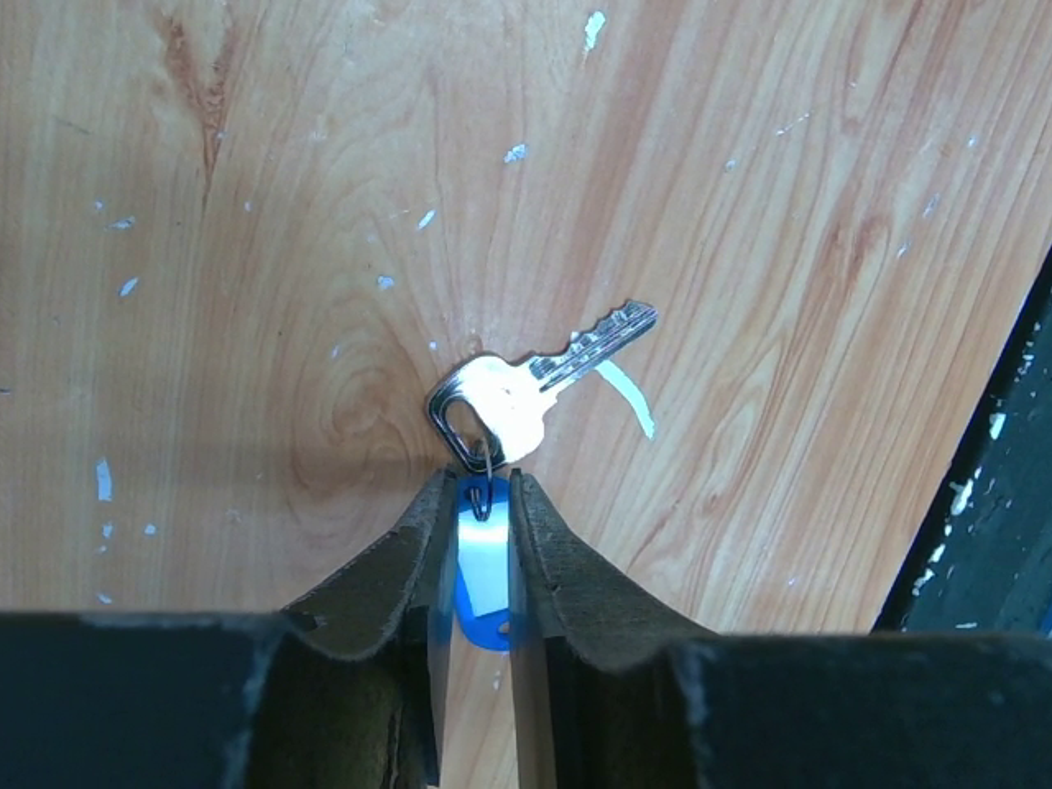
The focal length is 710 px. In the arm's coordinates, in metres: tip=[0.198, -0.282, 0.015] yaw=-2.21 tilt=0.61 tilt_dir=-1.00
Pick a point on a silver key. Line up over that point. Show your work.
Silver key: pixel (508, 390)
Going straight down, the gripper lands at: (474, 469)
Error right in the image ≈ 0.006 m
Error up in the image ≈ 0.018 m
Image right, in the arm's axes = (cos(yaw), sin(yaw)) = (cos(-2.21), sin(-2.21)) = (-0.597, -0.803)
Image up, in the arm's axes = (-sin(yaw), cos(yaw)) = (0.803, -0.597)
Move = error right · image right + error up · image up = 0.006 · (-0.597, -0.803) + 0.018 · (0.803, -0.597) = (0.011, -0.016) m
New position = tip + move = (0.198, -0.282) + (0.011, -0.016) = (0.209, -0.298) m
Length of the move = √(0.011² + (-0.016)²) = 0.019 m
Lined up before moving (within 0.02 m)? 0.019 < 0.02, so yes
